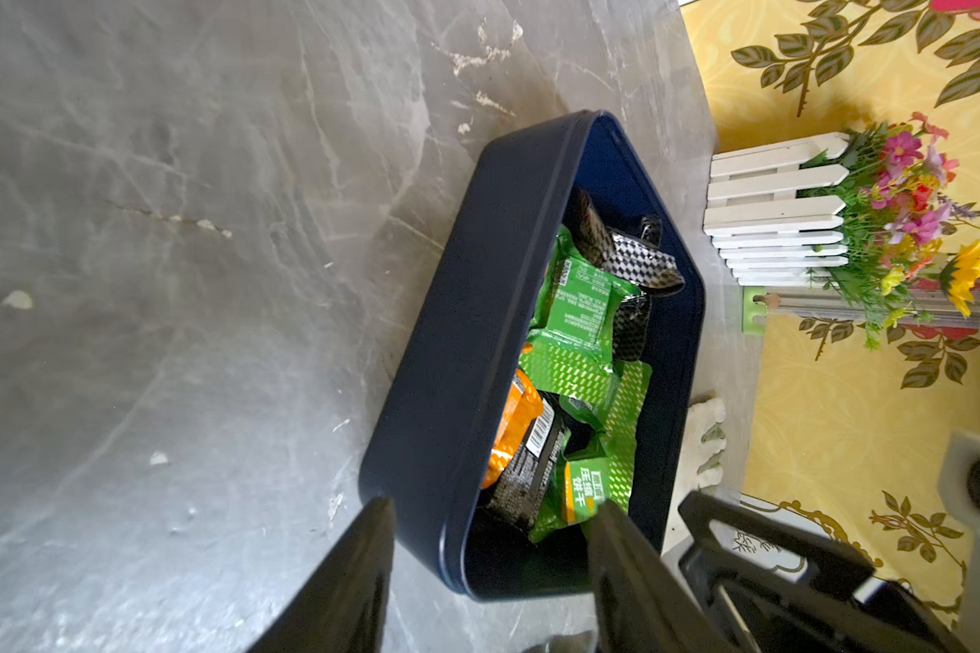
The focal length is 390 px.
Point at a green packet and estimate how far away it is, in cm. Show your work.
Pixel: (593, 479)
Endpoints: (578, 523), (639, 362)
Size in pixels = sqrt((639 - 578)**2 + (523 - 362)**2) = 172 px
True size ~ 10.7 cm
Distance = focal length * true size / size in pixels = 390 * 10.7 / 172 = 24.3 cm
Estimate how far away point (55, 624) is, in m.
0.099
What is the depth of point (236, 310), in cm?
12.4
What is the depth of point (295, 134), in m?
0.134
